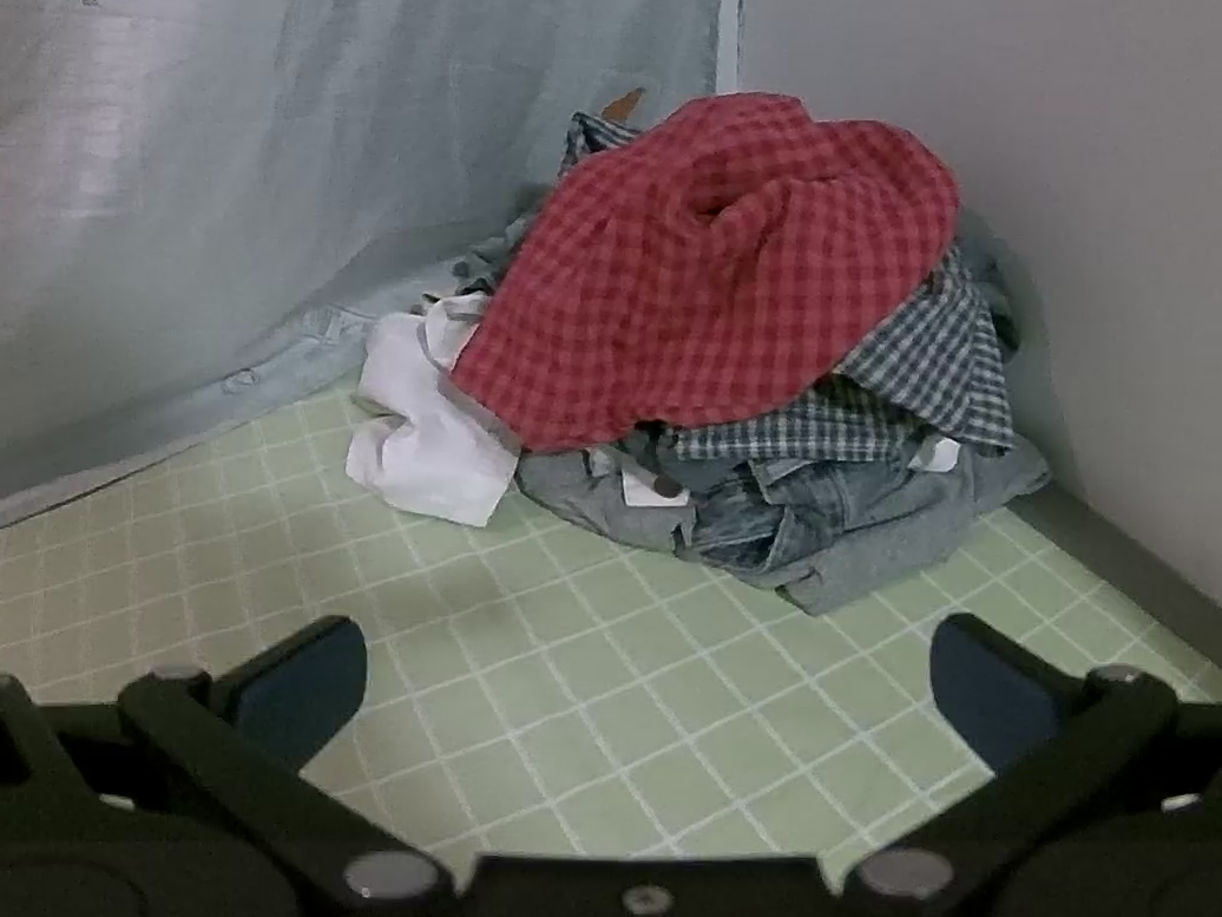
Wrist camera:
- Quick question, how long is the cloth seen at (698, 270), in centimetres? Just the number.
= 30.0
